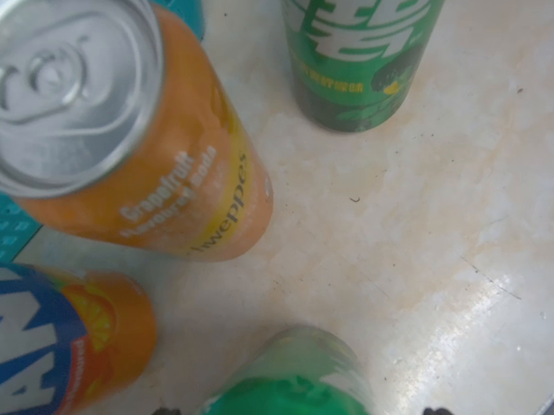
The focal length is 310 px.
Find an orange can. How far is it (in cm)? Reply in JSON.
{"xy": [91, 117], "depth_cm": 6.3}
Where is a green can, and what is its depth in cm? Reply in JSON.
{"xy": [362, 3], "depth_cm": 9.0}
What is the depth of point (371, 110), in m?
0.15
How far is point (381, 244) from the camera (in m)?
0.17
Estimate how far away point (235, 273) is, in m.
0.17
